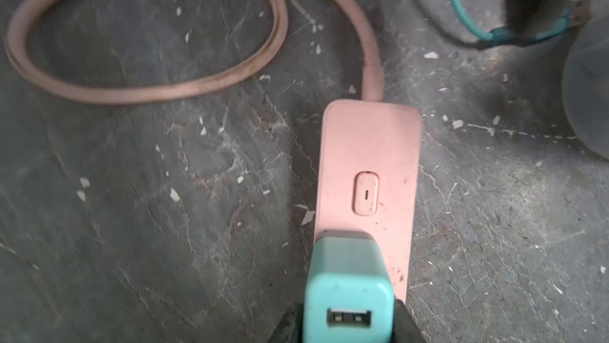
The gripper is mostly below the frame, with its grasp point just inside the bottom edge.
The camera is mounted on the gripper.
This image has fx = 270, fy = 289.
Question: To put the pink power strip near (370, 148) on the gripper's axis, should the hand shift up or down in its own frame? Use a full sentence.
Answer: For pointing at the pink power strip near (370, 148), the required vertical shift in gripper coordinates is up.

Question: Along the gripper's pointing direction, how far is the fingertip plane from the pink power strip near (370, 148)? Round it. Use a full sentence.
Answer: The forward offset of the pink power strip near (370, 148) from the gripper's fingertips along the tool axis is 0.04 m.

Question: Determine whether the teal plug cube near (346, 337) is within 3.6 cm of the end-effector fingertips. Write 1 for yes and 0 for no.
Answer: 1

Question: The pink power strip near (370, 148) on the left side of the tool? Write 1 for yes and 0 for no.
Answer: 0

